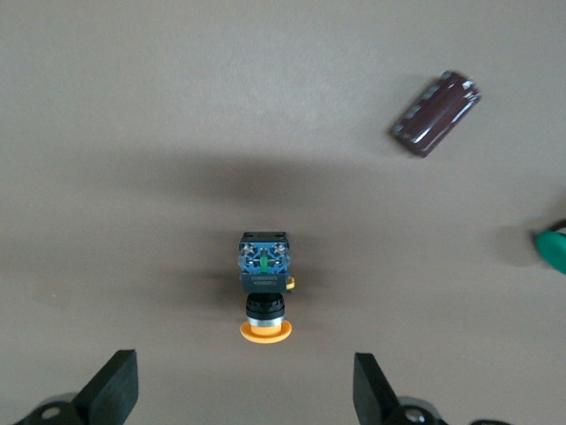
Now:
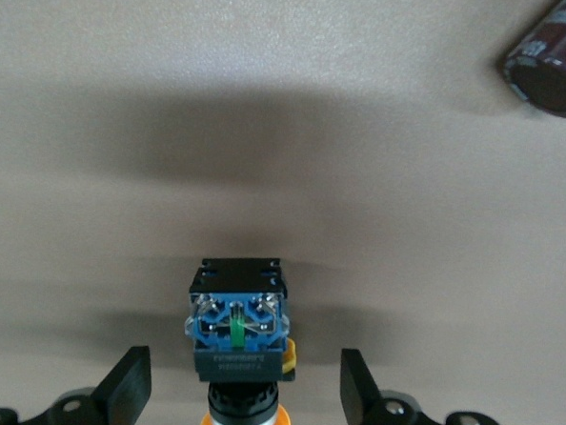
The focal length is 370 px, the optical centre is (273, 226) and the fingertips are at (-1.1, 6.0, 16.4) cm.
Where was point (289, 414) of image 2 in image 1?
[290, 323]
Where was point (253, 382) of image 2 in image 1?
[272, 293]
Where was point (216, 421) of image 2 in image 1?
[250, 317]
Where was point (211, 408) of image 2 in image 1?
[247, 311]
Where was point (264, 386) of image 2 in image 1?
[277, 297]
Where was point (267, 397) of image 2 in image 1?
[278, 304]
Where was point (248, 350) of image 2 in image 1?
[269, 274]
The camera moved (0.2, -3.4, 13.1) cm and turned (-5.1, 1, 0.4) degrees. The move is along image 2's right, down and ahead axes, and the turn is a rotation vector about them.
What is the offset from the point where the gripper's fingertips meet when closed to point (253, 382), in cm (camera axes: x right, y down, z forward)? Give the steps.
In image 1: (272, 293)
Lens distortion: small
Corrected for the turn = (272, 293) rotated by (5.1, -1, -0.4) degrees = (266, 259)
Shift in y = 259 - 382 = -123 px
Pixels from centre = 259 - 226 = 33 px
Depth = (focal length · move down - pixels from centre · move ahead) / shift = (370 · (-3.4) - 33 · 13.1) / (-123) = (-1258 - 432.3) / (-123) = -1690.3 / (-123) = 13.7 cm
Right of the camera = (x - centre x) · depth / focal length = (253 - 273) · 13.7 / 370 = -0.7 cm
Down from the camera = (y - centre y) · depth / focal length = (382 - 226) · 13.7 / 370 = 5.8 cm
From the fingertips = (right, down, depth) - fingertips = (-0.7, 5.8, 13.7) - (-1.1, 6.0, 16.4) = (0.4, -0.2, -2.7) cm
Between the fingers? maybe
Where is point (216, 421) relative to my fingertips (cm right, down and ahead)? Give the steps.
In image 1: (250, 317)
Lens distortion: small
Corrected for the turn = (250, 317) rotated by (5.1, -1, -0.4) degrees = (244, 283)
Shift in y = 283 - 421 = -138 px
Pixels from centre = 283 - 226 = 57 px
Depth = (focal length · move down - pixels from centre · move ahead) / shift = (370 · (-3.4) - 57 · 13.1) / (-138) = (-1258 - 746.7) / (-138) = -2004.7 / (-138) = 14.5 cm
Right of the camera = (x - centre x) · depth / focal length = (216 - 273) · 14.5 / 370 = -2.2 cm
Down from the camera = (y - centre y) · depth / focal length = (421 - 226) · 14.5 / 370 = 7.6 cm
From the fingertips = (right, down, depth) - fingertips = (-2.2, 7.6, 14.5) - (-1.1, 6.0, 16.4) = (-1.1, 1.6, -1.9) cm
Between the fingers? maybe
